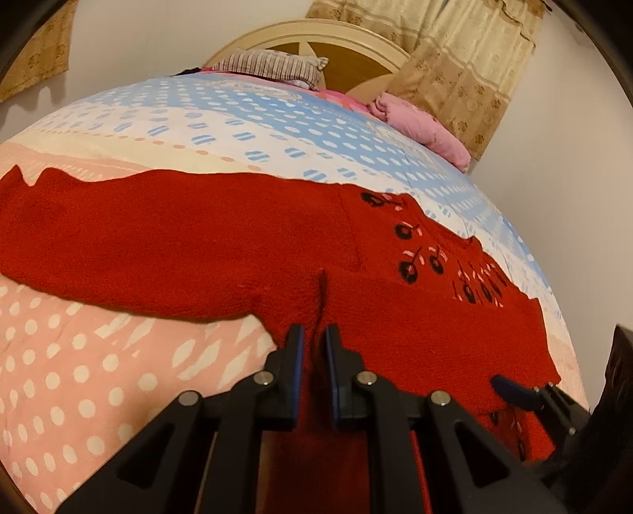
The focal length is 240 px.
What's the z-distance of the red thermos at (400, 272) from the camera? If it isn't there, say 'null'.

null

Is the spot at (238, 103) further back in the scene than the spot at (503, 172)?

No.

Locate the small red knit sweater with one point. If it isn't there, say 'null'.

(206, 241)

Find a striped pillow. Give the pixel, then the depth in cm. If it isn't there, say 'null'.

(273, 65), 93.9 cm

